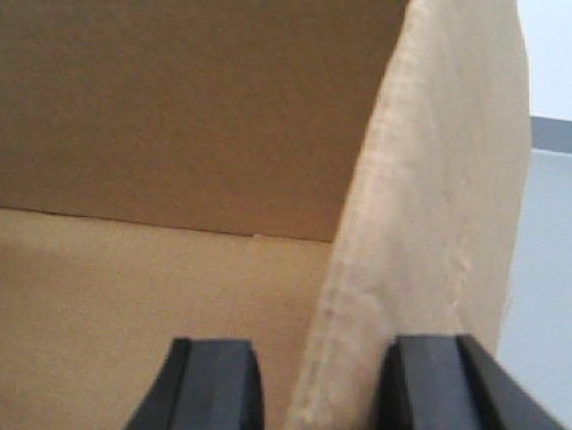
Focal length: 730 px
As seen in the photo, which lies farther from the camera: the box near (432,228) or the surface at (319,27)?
In terms of distance to the camera, between the box near (432,228) and the surface at (319,27) the larger belongs to the surface at (319,27).
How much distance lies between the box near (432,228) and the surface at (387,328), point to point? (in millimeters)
The distance from the box near (432,228) to the surface at (387,328) is 26 mm.
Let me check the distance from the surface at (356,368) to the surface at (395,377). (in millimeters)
The vector from the surface at (356,368) to the surface at (395,377) has a length of 5 mm.
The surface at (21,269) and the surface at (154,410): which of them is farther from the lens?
For the surface at (21,269) versus the surface at (154,410), the deeper object is the surface at (21,269).
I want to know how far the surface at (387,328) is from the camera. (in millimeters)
The scene depth at the surface at (387,328) is 105 mm.
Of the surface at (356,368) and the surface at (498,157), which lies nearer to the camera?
Comparing how far the surface at (356,368) and the surface at (498,157) are from the camera, the nearer is the surface at (356,368).
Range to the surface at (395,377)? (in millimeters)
As far as I can tell, the surface at (395,377) is 98 mm from the camera.
